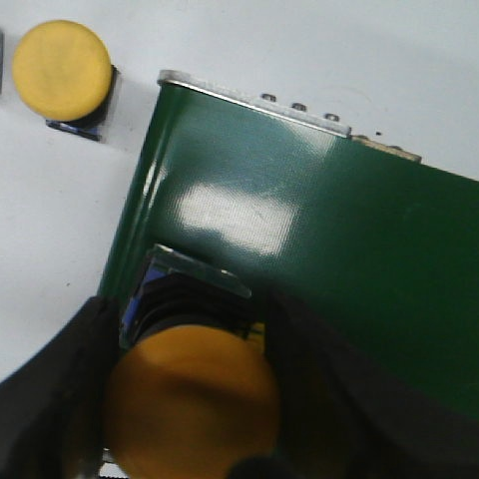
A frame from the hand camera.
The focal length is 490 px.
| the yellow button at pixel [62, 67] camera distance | 0.188 m. |
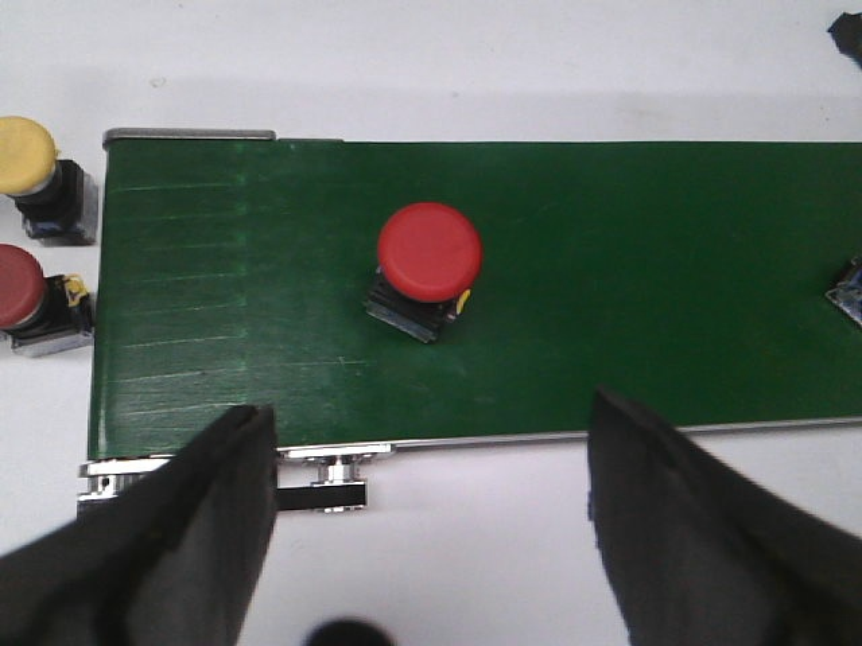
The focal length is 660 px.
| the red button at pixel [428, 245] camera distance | 0.245 m. |
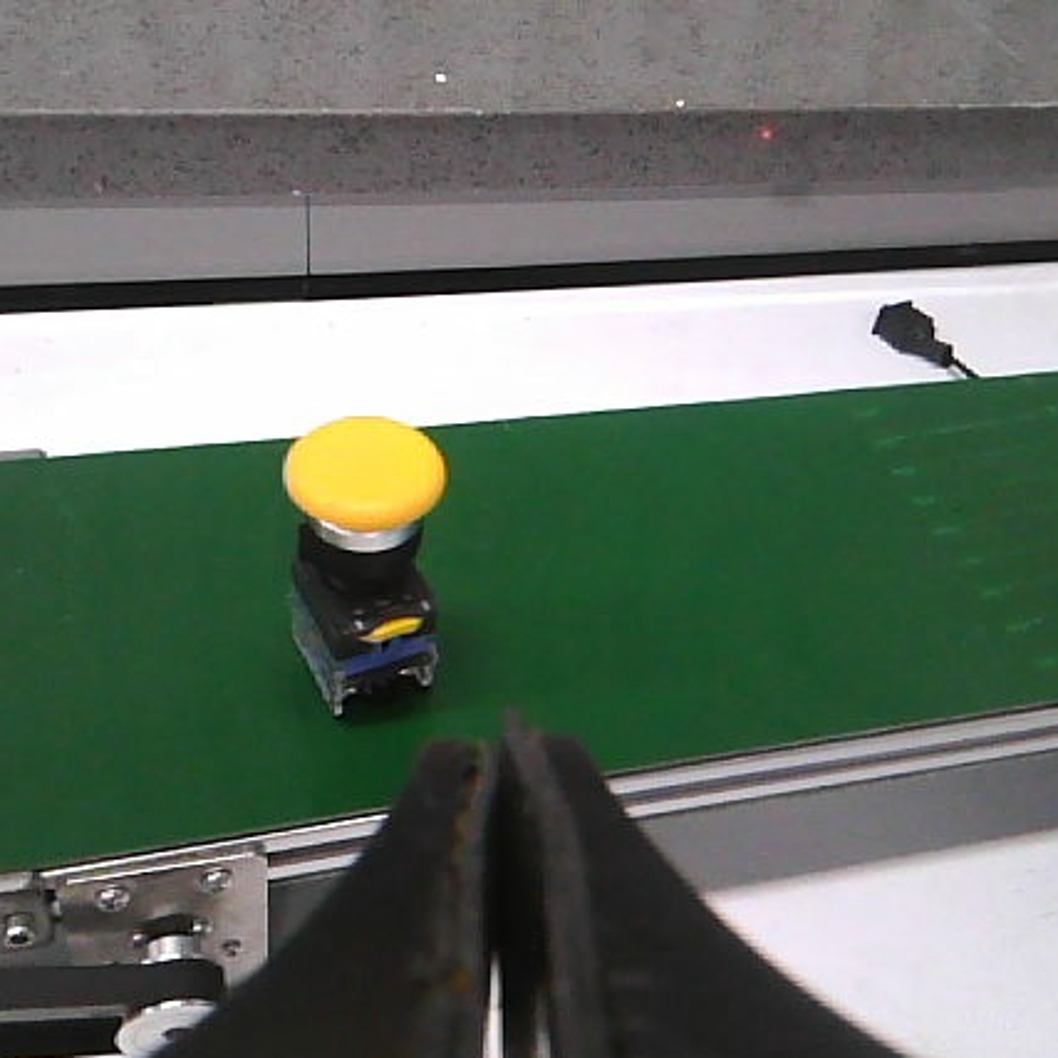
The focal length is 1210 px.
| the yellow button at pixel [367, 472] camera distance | 0.291 m. |
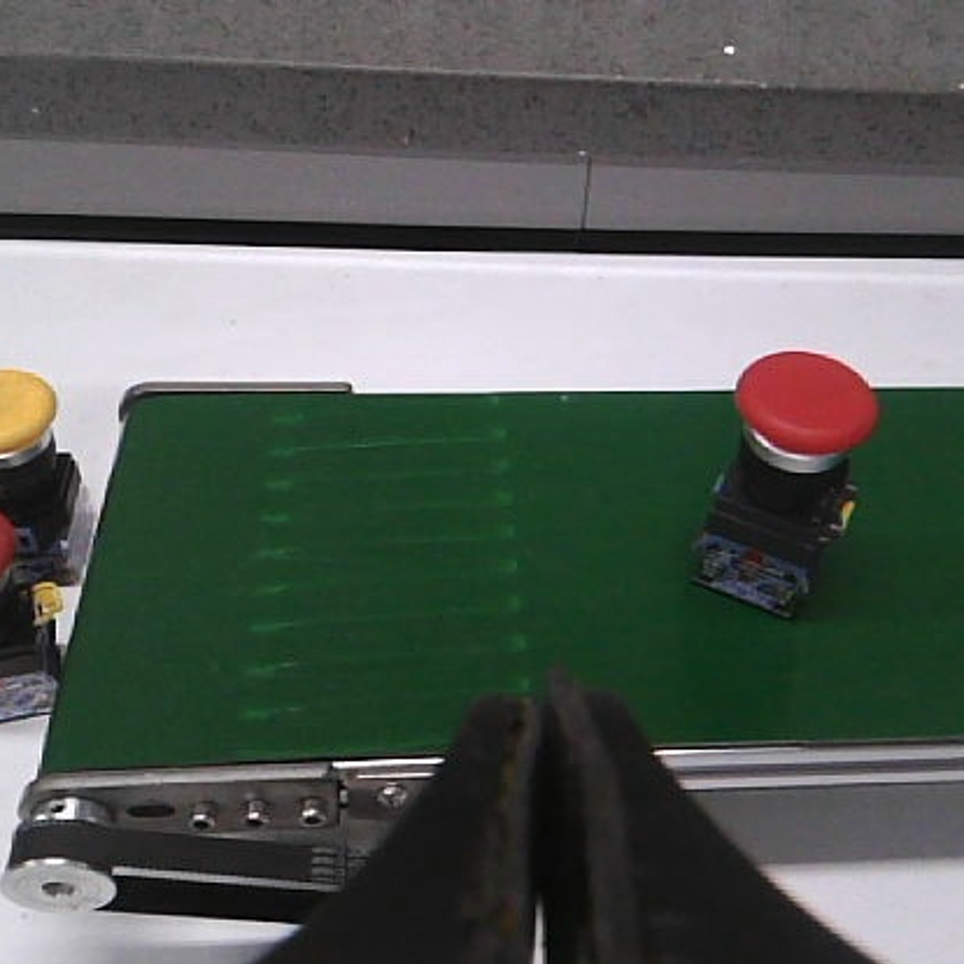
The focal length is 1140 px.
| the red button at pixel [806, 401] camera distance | 0.307 m. |
